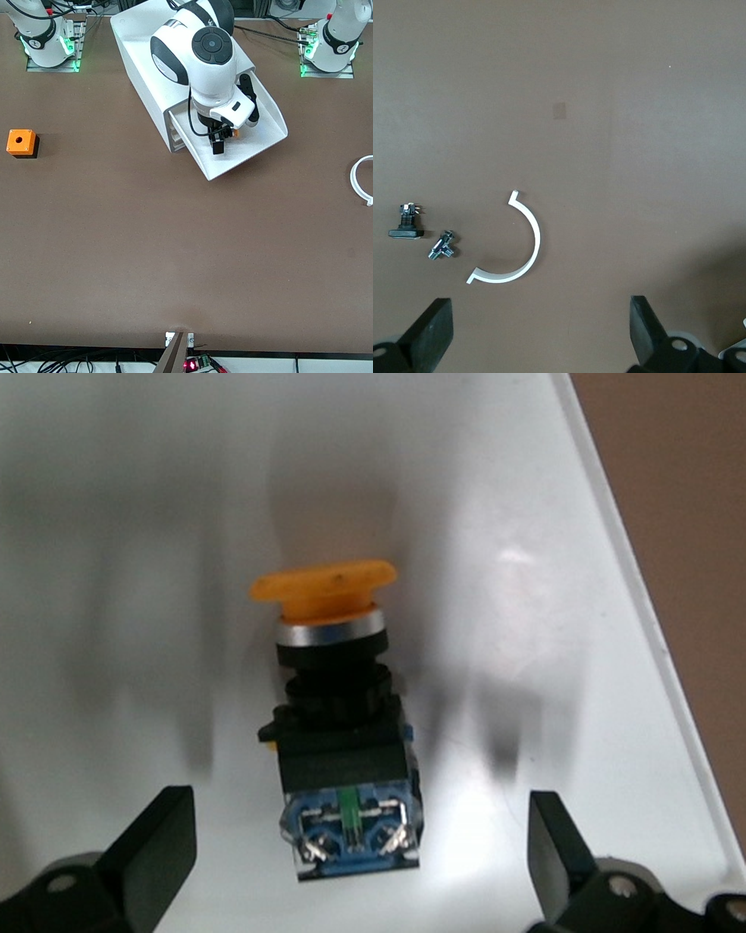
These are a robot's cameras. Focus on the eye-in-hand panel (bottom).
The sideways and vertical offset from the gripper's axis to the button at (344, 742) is 0.01m left and 0.02m up.
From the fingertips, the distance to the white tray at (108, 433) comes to 0.13m.
